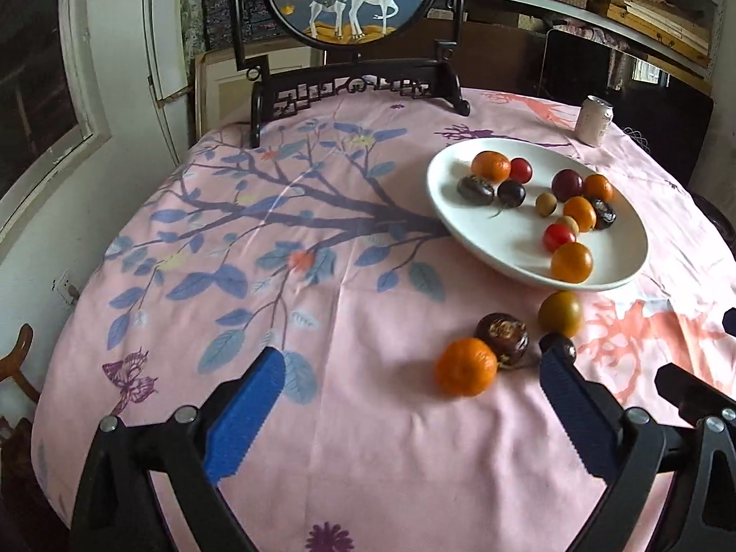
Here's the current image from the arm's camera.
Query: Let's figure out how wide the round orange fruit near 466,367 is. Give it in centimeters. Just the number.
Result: 4.0
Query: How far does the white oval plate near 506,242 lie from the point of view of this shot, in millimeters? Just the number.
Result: 294
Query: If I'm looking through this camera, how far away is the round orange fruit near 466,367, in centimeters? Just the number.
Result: 18.3
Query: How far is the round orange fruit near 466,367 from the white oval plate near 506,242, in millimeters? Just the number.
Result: 150
